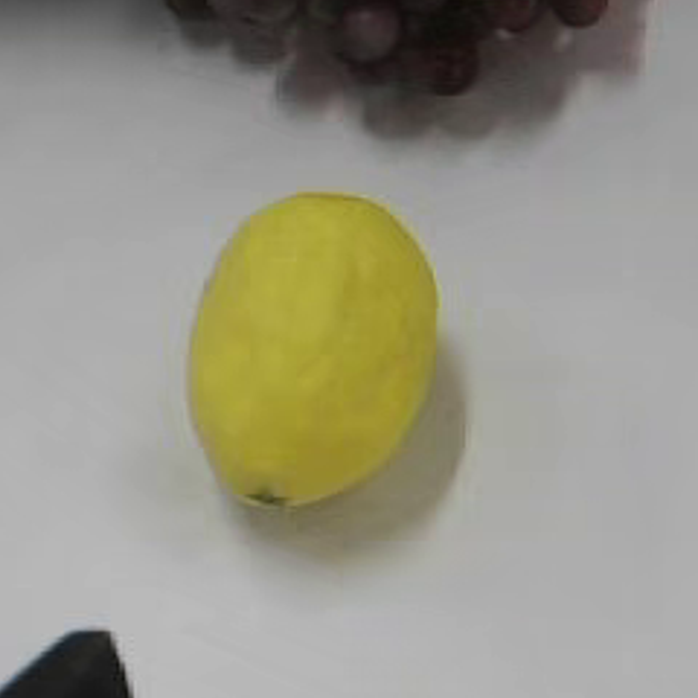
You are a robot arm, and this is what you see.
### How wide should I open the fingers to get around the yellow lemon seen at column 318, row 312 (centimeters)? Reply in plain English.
For the yellow lemon seen at column 318, row 312, the width is 5.6 centimeters.

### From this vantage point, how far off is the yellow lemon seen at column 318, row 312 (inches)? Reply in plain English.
From where the picture was taken, the yellow lemon seen at column 318, row 312 is about 12.7 inches away.

